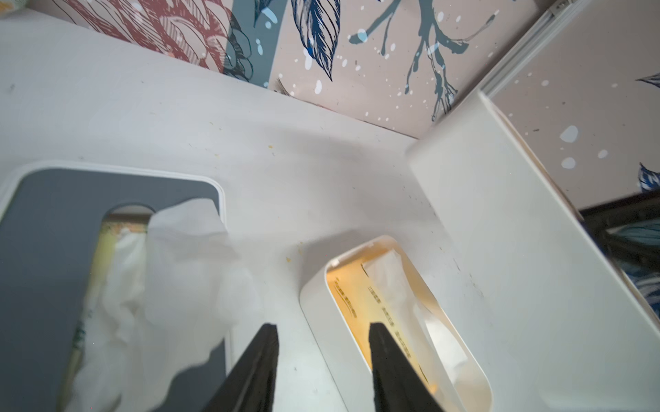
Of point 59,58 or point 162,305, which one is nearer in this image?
point 162,305

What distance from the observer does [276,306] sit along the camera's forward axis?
23.6 cm

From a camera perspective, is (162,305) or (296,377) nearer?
(162,305)

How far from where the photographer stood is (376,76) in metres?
0.575

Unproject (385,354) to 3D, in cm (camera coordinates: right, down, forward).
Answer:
(1.9, 4.6, 7.5)

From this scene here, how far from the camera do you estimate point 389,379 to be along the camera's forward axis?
69mm

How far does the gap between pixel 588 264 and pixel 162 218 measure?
0.817 feet

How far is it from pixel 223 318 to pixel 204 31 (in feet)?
1.489

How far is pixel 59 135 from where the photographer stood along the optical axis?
22.5 cm

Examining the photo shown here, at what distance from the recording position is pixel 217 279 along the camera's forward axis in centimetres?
12.8

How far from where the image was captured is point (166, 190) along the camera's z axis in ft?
0.602

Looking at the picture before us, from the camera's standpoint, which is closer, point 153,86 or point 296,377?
point 296,377

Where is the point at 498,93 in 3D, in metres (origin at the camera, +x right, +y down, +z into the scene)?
(0.487, -0.285, 0.652)

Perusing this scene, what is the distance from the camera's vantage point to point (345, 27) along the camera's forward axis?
18.56 inches

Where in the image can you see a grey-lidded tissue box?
(46, 249)

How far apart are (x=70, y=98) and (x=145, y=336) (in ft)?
0.937

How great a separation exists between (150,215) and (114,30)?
364 mm

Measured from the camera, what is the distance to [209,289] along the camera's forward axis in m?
0.126
